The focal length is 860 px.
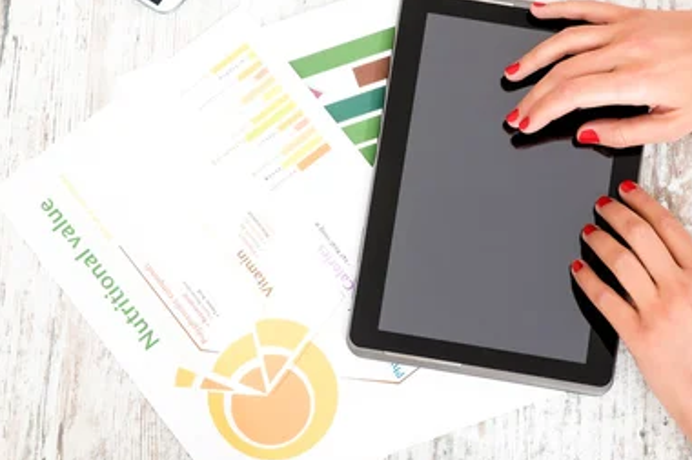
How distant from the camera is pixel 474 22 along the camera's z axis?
26.7 inches

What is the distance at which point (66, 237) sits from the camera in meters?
0.69

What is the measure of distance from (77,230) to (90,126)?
85 mm

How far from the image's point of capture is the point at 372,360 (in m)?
0.69

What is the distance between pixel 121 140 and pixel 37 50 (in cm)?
10

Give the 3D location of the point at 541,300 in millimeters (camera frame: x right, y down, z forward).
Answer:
(148, 53, 661)

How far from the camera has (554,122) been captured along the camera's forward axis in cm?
67

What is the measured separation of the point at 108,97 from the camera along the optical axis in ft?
2.29

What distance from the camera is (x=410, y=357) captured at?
2.17 ft

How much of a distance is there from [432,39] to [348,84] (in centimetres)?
8

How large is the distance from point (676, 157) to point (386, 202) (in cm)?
24

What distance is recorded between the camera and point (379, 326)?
666 millimetres

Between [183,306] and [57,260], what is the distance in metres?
0.11

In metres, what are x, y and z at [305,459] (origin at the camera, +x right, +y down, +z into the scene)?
(-0.03, 0.18, 0.68)

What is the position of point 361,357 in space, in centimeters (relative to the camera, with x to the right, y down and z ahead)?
(1, 10, 68)

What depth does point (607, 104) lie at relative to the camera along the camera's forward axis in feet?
2.19

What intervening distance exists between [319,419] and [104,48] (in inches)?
13.7

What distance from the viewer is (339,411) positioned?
687 millimetres
